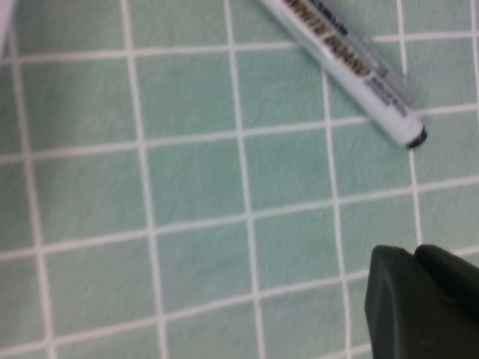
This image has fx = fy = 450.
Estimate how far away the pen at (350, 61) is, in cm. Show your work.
Actual size ≈ 2.7 cm
Endpoints: (334, 78), (371, 42)
Size in the image = √((371 - 334)² + (78 - 42)²) = 52 px
Depth = focal length × actual size / size in the image = 450 × 2.7 / 52 = 23.4 cm
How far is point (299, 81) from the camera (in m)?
0.224
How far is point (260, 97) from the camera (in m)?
0.219
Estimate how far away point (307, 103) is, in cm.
22.6
